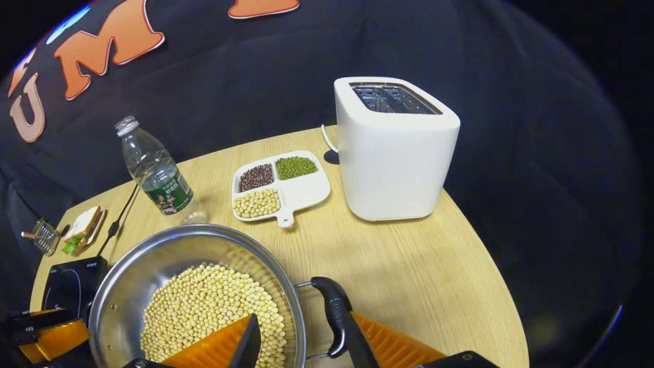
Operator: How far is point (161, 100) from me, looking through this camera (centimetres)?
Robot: 42.1 centimetres.
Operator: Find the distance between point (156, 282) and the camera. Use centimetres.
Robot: 19.3 centimetres.
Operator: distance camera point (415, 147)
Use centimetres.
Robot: 20.3 centimetres.
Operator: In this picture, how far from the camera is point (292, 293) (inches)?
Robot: 5.5 inches.
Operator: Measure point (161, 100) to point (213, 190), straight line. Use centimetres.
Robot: 31.6 centimetres.
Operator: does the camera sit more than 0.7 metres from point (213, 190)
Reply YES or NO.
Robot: NO.
